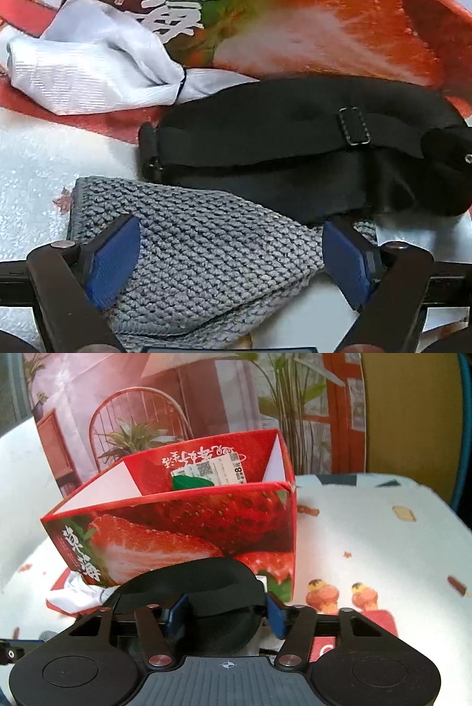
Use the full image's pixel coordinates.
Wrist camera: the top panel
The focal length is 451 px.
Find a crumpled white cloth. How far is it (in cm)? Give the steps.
Location: (95, 68)
Edges: (97, 114), (142, 26)
Size in the image = √((142 - 97)² + (114 - 26)²) = 99 px
True size ≈ 4.8 cm
Depth = focal length · true size / size in the image = 451 · 4.8 / 99 = 21.9 cm
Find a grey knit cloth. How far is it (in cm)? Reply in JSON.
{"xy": [203, 253], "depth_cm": 16.4}
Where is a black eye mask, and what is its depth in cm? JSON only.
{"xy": [299, 145], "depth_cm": 22.2}
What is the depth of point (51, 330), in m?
0.065
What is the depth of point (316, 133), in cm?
22.6
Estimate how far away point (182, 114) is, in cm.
23.7
